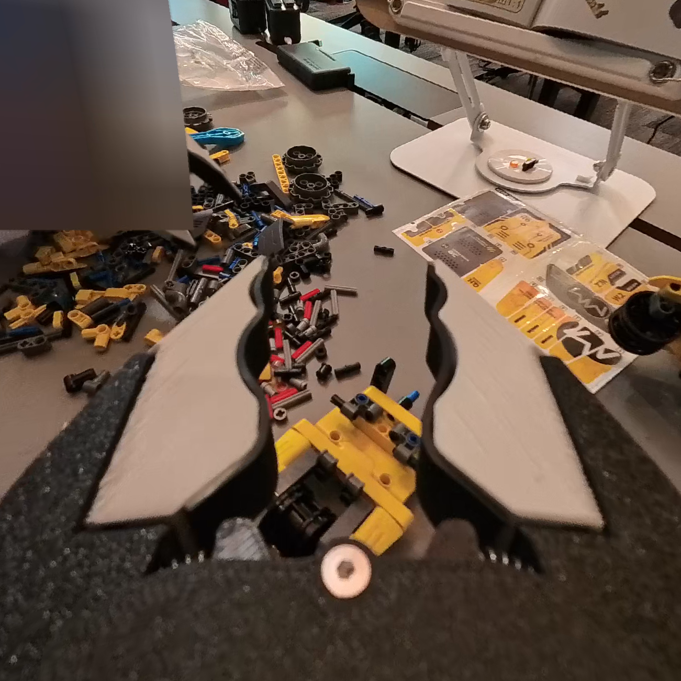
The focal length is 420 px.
Along the camera's viewing axis, pixel (391, 434) is 208 millimetres out.
Pixel (267, 294) and pixel (428, 643) sit about 93 millimetres from each other.
Of the two, pixel (225, 133) and pixel (538, 297), the farther is pixel (225, 133).
The distance between the lens and pixel (235, 127) is 463 millimetres.
Taking pixel (267, 294) as the reference, pixel (136, 317) is farther away by 158 millimetres.
